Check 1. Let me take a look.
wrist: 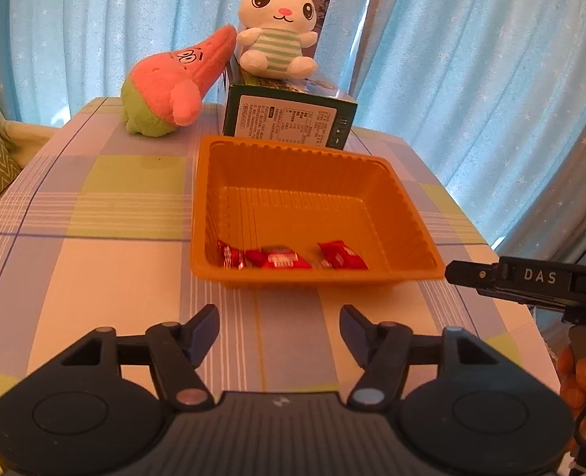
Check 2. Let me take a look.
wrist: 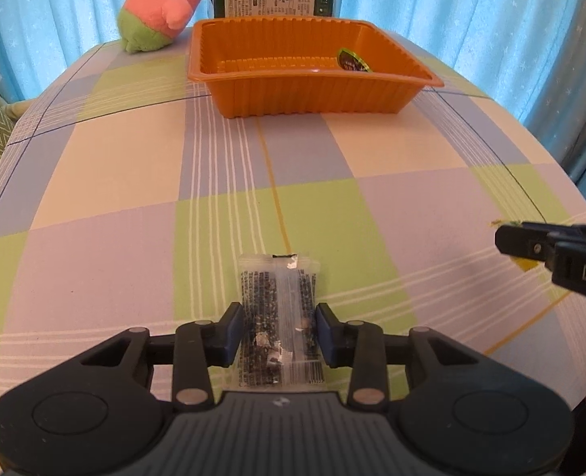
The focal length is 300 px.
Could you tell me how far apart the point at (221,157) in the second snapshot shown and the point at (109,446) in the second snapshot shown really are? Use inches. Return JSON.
{"result_in": 9.7}
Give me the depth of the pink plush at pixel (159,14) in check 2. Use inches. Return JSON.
{"result_in": 14.6}
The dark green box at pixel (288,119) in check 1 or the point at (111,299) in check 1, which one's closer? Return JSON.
{"result": "point at (111,299) in check 1"}
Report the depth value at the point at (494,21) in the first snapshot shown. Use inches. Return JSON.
{"result_in": 19.8}
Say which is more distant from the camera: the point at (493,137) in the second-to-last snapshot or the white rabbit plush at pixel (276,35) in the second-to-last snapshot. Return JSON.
{"result": "point at (493,137) in the second-to-last snapshot"}
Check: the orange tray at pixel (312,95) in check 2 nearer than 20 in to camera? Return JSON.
{"result": true}
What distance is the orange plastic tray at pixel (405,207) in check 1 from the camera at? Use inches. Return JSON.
{"result_in": 14.8}
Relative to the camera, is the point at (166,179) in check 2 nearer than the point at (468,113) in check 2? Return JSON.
{"result": true}
